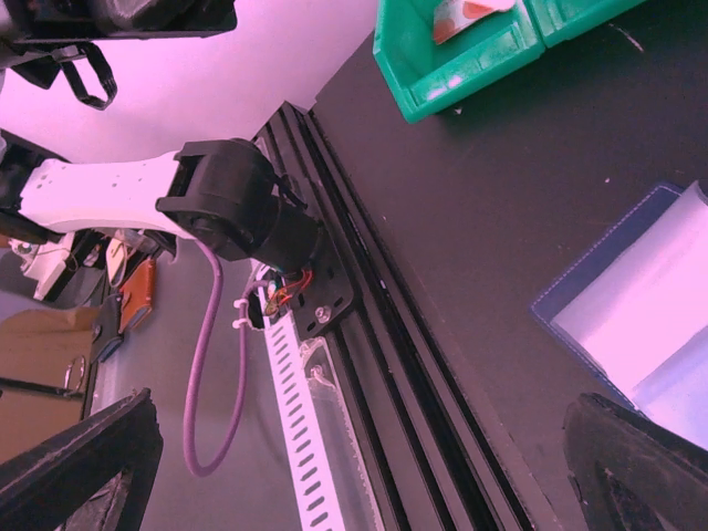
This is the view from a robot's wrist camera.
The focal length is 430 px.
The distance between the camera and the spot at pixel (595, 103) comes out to 0.292 m.
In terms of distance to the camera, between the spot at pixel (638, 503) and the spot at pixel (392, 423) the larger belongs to the spot at pixel (392, 423).
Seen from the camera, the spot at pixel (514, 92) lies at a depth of 0.346 m.
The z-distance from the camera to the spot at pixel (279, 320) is 0.432 m.
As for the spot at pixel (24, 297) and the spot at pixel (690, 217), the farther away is the spot at pixel (24, 297).
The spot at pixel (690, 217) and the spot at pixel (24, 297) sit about 1.549 m from each other.
